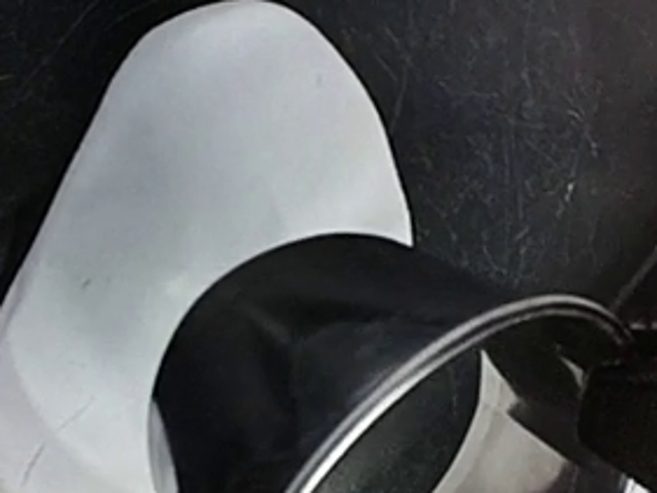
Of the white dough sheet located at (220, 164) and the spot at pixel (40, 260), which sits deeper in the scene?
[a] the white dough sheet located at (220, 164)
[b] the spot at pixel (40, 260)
[a] the white dough sheet located at (220, 164)
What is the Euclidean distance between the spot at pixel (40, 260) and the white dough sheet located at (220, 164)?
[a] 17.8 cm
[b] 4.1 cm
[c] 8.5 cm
[b] 4.1 cm
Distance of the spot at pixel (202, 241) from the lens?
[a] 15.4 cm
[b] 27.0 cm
[a] 15.4 cm
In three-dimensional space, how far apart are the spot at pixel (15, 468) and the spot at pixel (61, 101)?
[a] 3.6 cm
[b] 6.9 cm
[b] 6.9 cm
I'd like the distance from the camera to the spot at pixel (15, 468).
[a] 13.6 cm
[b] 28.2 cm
[a] 13.6 cm
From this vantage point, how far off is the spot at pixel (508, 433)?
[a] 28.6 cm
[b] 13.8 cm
[b] 13.8 cm
